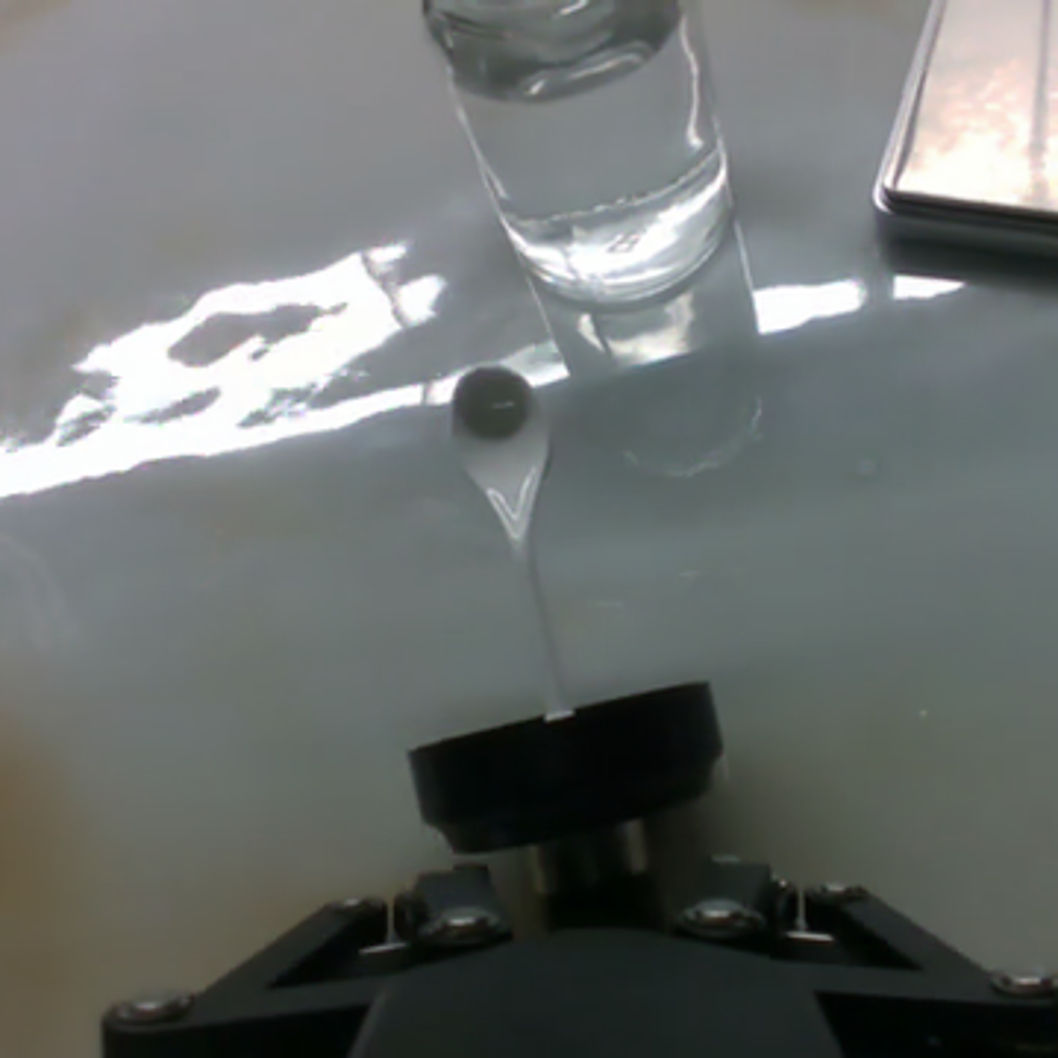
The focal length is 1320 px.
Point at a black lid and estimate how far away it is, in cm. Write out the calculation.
Pixel: (536, 780)
Edge pixels: (557, 718), (584, 830)
Span in the image = √((584 − 557)² + (830 − 718)²) = 115 px
Actual span ≈ 2.2 cm
Distance = focal length × actual span ÷ span in the image = 1320 × 2.2 ÷ 115 = 25.3 cm
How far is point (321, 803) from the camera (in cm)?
32.2
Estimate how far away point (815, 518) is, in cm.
33.0
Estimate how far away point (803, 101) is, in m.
0.391
